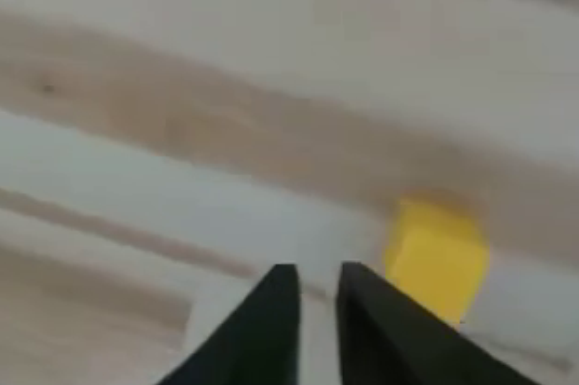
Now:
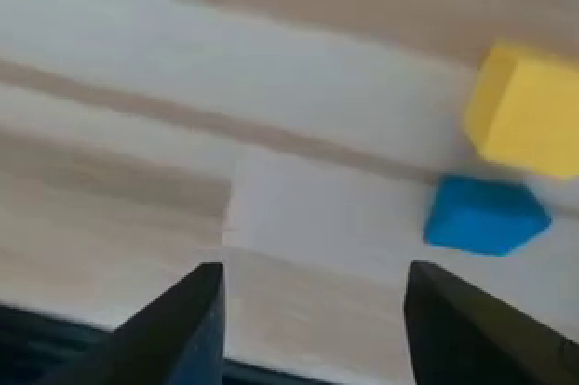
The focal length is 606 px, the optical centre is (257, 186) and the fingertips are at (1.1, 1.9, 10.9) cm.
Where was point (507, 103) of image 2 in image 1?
[403, 254]
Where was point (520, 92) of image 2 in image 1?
[411, 248]
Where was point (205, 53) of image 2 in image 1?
[177, 196]
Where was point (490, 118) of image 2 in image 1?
[391, 267]
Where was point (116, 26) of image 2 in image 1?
[108, 173]
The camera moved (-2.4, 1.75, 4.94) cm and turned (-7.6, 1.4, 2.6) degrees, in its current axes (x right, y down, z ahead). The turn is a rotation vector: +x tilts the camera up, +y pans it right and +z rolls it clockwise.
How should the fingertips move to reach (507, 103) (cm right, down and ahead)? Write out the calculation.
Match in image 1: (403, 254)
Lens distortion: small
Corrected for the turn = (403, 254) rotated by (7.6, -1.4, -2.6) degrees = (388, 167)
Disparity in x = 388 - 507 = -119 px
Pixels from centre = 388 - 257 = 131 px
Depth = (focal length * move right - pixels from centre * move ahead) / disparity = (606 * (-2.4) - 131 * 4.94) / (-119) = (-1454.4 - 647.14) / (-119) = -2101.54 / (-119) = 17.7 cm
Right of the camera = (x - centre x) * depth / focal length = (507 - 257) * 17.7 / 606 = 7.3 cm
Down from the camera = (y - centre y) * depth / focal length = (103 - 186) * 17.7 / 606 = -2.4 cm
Offset = (right, down, depth) - fingertips = (7.3, -2.4, 17.7) - (1.1, 1.9, 10.9) = (6.2, -4.3, 6.8) cm
Between the fingers? no
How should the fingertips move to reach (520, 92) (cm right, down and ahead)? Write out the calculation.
Match in image 1: (411, 248)
Lens distortion: small
Corrected for the turn = (411, 248) rotated by (7.6, -1.4, -2.6) degrees = (396, 161)
Disparity in x = 396 - 520 = -124 px
Pixels from centre = 396 - 257 = 139 px
Depth = (focal length * move right - pixels from centre * move ahead) / disparity = (606 * (-2.4) - 139 * 4.94) / (-124) = (-1454.4 - 686.66) / (-124) = -2141.06 / (-124) = 17.3 cm
Right of the camera = (x - centre x) * depth / focal length = (520 - 257) * 17.3 / 606 = 7.5 cm
Down from the camera = (y - centre y) * depth / focal length = (92 - 186) * 17.3 / 606 = -2.7 cm
Offset = (right, down, depth) - fingertips = (7.5, -2.7, 17.3) - (1.1, 1.9, 10.9) = (6.4, -4.6, 6.4) cm
Between the fingers? no
